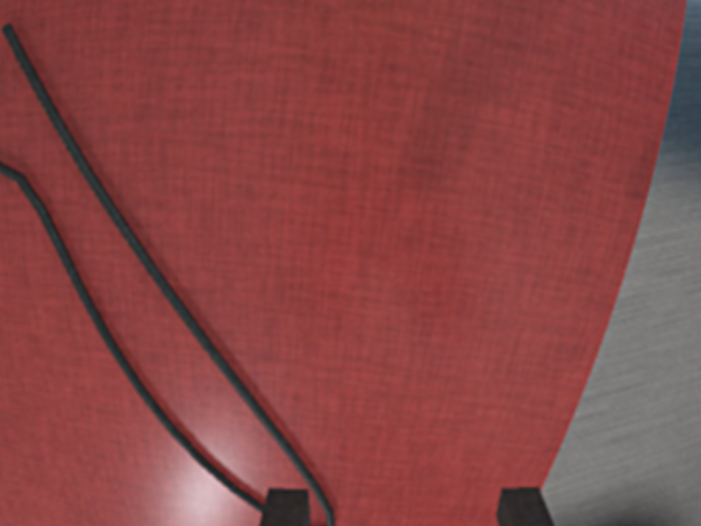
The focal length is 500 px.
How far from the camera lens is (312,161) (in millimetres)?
143

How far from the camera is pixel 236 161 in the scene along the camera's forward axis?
0.471 feet

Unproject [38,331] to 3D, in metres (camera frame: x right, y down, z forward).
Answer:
(-0.120, 0.022, 0.164)

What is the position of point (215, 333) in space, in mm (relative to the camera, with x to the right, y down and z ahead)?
(-46, 23, 162)

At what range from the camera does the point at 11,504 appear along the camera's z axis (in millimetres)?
200

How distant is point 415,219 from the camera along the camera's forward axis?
14.8 cm

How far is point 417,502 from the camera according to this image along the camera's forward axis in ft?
0.616

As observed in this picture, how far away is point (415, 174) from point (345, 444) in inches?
4.02

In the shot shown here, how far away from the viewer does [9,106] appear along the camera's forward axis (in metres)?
0.136

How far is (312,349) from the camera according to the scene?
0.538 feet

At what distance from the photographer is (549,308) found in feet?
0.514

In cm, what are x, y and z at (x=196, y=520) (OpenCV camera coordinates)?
(-7.2, 11.4, 19.5)

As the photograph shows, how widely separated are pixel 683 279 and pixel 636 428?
2.65 inches

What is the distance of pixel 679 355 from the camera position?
16.2 cm
